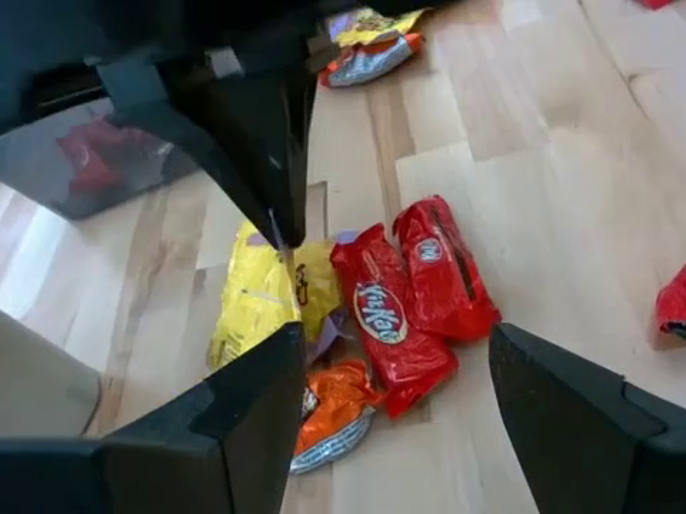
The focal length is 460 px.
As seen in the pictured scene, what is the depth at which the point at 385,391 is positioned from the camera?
0.611 feet

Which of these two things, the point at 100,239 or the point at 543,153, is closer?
the point at 543,153

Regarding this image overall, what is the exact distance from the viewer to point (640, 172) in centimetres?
21.4

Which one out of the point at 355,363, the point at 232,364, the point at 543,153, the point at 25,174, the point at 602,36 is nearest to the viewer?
the point at 232,364

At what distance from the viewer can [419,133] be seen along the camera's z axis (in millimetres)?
283

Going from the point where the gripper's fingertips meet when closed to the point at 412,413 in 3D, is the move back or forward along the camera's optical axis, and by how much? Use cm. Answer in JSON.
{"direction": "forward", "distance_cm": 8.0}

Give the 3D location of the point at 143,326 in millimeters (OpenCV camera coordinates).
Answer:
(-116, 41, 273)

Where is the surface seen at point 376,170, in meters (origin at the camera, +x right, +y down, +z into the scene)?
(0.020, -0.052, 0.278)

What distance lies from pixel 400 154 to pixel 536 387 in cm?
21.4

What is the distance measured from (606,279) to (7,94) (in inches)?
9.15

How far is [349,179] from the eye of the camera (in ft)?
0.925

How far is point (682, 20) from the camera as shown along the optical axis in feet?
0.846

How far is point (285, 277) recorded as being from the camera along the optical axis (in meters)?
0.209

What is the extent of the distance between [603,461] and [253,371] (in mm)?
55

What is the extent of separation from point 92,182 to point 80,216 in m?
0.039

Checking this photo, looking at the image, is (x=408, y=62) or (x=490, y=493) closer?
(x=490, y=493)

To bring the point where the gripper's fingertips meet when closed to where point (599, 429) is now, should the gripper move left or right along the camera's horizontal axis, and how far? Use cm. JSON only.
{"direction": "right", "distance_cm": 2.3}

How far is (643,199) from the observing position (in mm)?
205

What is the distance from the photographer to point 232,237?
290mm

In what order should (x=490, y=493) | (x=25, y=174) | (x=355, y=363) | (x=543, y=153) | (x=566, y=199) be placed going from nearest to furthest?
1. (x=490, y=493)
2. (x=355, y=363)
3. (x=566, y=199)
4. (x=543, y=153)
5. (x=25, y=174)

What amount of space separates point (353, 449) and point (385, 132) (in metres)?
0.192

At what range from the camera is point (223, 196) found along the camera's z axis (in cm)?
31.6

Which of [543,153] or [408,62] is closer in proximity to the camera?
[543,153]

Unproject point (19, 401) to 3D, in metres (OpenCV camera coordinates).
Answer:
(-0.146, 0.066, 0.211)

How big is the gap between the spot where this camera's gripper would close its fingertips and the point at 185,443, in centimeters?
6.2

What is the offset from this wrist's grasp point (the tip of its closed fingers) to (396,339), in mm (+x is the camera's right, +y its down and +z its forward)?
(9, 15, 87)

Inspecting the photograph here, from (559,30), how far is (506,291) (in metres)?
0.194
